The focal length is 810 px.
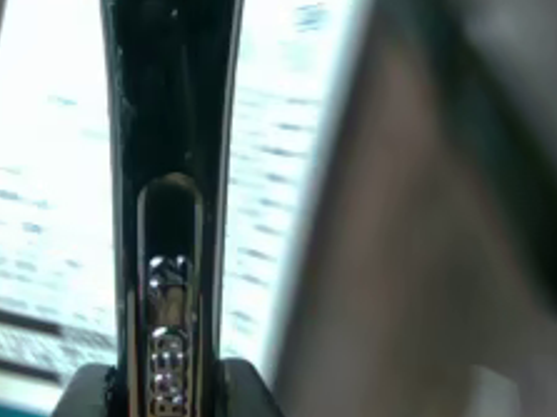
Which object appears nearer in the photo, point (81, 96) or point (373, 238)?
point (81, 96)

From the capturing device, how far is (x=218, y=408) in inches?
3.22

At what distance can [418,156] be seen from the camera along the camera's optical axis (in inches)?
8.82

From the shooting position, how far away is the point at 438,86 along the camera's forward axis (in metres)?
0.221

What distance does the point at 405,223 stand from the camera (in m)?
0.227

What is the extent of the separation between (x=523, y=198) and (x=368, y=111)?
1.94 inches

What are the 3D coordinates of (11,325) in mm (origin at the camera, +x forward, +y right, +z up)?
(182, -61, -27)

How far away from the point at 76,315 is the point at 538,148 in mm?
131

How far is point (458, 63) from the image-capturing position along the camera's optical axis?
0.726 feet

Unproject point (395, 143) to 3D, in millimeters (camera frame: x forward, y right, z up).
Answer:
(222, 30, 18)

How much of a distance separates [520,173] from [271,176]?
7.9cm

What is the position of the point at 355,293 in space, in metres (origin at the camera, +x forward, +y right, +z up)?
(0.228, 0.020, -0.022)

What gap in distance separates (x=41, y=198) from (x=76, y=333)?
0.105 ft

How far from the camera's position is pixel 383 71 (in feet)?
0.714

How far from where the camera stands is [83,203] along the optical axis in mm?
178

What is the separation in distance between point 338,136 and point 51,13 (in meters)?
0.084

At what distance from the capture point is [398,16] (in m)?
0.215

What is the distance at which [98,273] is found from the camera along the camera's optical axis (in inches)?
7.16

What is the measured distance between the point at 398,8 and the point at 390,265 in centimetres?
6.9

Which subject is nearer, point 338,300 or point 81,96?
point 81,96
